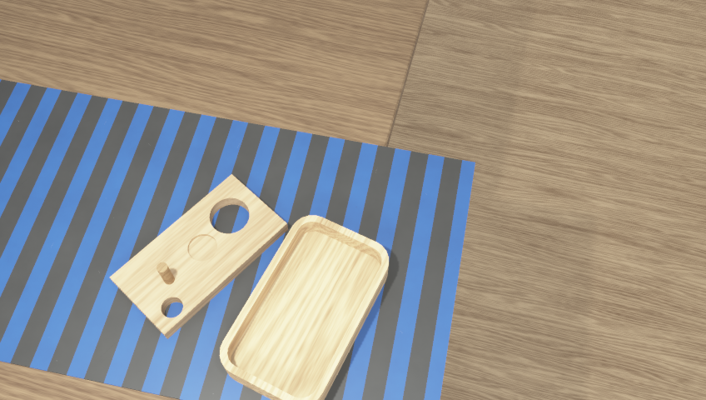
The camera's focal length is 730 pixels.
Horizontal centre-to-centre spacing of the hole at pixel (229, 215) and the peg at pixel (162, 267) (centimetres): 10 centimetres
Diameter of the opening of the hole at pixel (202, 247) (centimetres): 3 centimetres
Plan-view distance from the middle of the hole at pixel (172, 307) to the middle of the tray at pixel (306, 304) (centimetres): 15 centimetres
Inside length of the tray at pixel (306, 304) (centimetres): 19 centimetres
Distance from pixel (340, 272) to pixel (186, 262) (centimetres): 18 centimetres
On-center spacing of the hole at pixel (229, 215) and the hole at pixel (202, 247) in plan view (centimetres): 5 centimetres
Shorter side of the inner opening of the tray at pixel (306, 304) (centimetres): 10 centimetres
